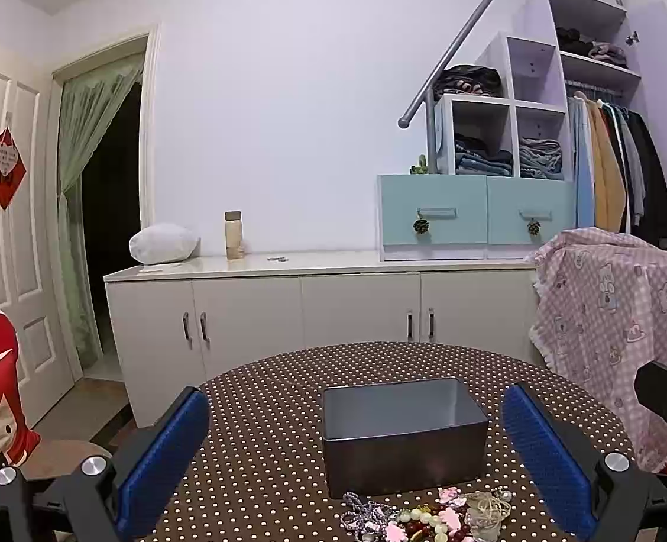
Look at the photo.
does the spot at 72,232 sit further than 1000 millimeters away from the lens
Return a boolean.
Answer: true
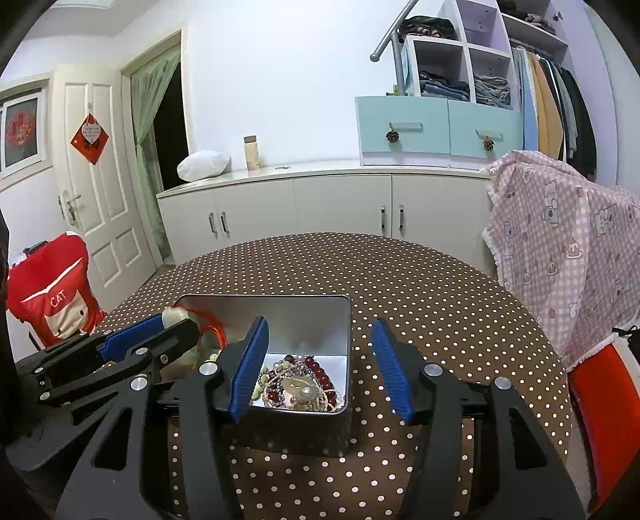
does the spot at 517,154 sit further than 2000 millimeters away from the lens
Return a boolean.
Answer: false
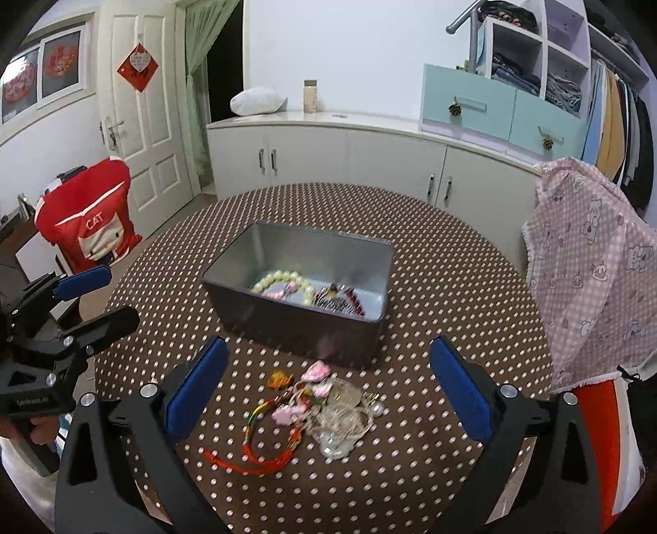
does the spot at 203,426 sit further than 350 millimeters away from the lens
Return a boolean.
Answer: false
